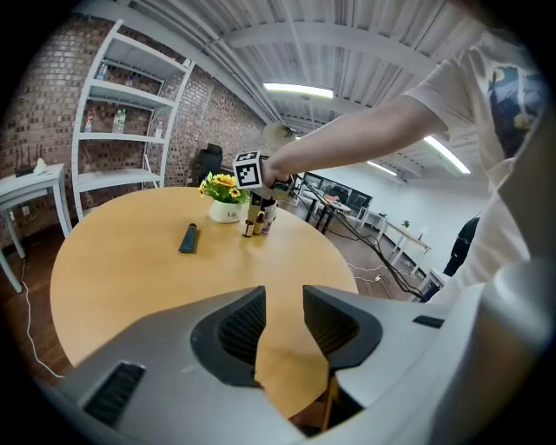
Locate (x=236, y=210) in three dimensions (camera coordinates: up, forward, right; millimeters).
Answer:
(29, 488, -172)

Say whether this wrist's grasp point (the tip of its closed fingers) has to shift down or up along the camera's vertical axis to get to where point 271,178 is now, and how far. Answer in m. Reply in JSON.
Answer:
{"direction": "up", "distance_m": 0.153}

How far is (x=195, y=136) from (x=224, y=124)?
78.4 cm

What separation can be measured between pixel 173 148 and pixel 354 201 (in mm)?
6476

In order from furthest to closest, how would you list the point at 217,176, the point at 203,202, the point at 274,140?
the point at 203,202
the point at 274,140
the point at 217,176

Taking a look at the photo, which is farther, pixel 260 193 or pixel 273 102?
pixel 273 102

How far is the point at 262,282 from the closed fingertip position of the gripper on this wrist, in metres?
0.208

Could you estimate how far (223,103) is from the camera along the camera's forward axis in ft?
6.739

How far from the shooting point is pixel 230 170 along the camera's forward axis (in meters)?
2.693

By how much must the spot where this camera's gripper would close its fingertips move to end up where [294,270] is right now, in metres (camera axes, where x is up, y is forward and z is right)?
(-0.095, 0.247, 0.028)

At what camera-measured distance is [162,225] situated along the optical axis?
1.062 ft

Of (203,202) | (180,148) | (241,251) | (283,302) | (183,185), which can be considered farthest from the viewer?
(183,185)

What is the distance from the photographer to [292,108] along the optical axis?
331.4 centimetres

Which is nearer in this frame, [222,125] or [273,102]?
[222,125]

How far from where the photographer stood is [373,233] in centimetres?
467.5

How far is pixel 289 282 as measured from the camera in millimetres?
309

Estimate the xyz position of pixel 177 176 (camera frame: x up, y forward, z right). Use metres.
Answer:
(0.749, 1.906, -1.832)

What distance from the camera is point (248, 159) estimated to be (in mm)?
286

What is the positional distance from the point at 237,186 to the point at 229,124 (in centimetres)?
317.7

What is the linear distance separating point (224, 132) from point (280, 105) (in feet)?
7.053

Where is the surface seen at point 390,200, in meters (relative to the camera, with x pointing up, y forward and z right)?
(0.803, 4.846, 4.857)

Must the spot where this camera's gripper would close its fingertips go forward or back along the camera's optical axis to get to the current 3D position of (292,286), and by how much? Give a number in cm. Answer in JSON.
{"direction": "forward", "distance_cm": 19.1}

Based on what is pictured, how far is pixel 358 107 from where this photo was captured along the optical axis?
6.597ft

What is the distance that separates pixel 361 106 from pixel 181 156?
3.636 m

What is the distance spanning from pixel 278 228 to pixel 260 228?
145 mm

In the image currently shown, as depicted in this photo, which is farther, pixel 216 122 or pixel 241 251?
pixel 216 122

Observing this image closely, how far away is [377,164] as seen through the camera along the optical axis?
4314mm
